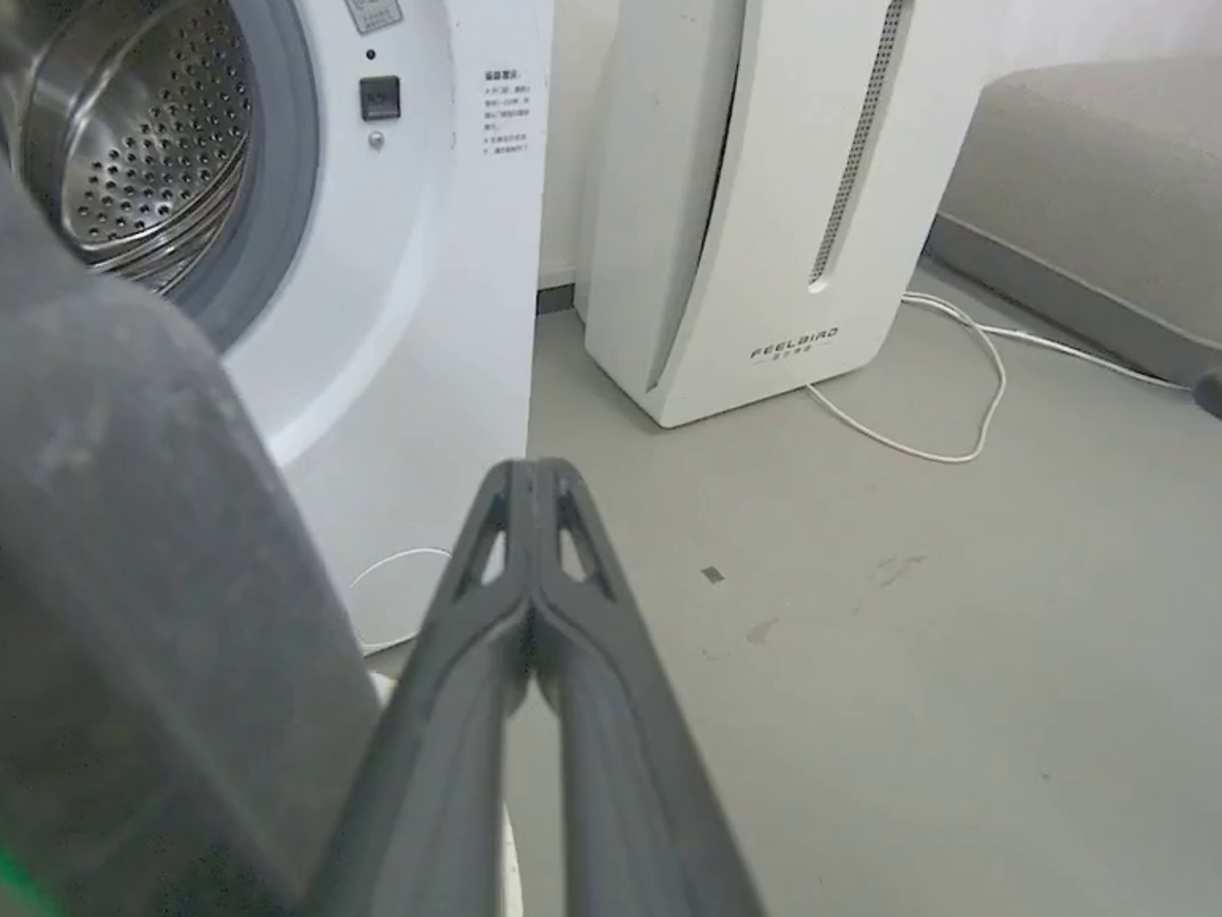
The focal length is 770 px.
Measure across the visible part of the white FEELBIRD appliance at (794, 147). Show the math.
Actual size: about 41.0 cm
Endpoints: (604, 114), (948, 174)
Size in the image = sqrt((948 - 604)^2 + (174 - 114)^2) = 349 px
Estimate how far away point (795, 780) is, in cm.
63.8
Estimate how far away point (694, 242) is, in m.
0.848
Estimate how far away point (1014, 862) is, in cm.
58.9
